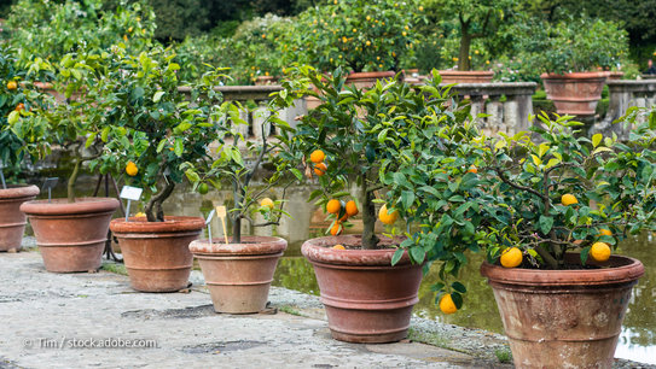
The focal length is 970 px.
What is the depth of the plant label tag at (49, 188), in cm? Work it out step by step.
Opposite edges: (57, 176), (48, 200)
Real size: about 20.2 cm
Size in pixels = sqrt((57 - 48)^2 + (200 - 176)^2) = 26 px
Distance = focal length * real size / size in pixels = 970 * 20.2 / 26 = 753.6 cm
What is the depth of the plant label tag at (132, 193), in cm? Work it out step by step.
Opposite edges: (121, 191), (141, 195)
Real size: about 14.6 cm
Size in pixels = sqrt((141 - 121)^2 + (195 - 191)^2) = 20 px
Distance = focal length * real size / size in pixels = 970 * 14.6 / 20 = 708.1 cm
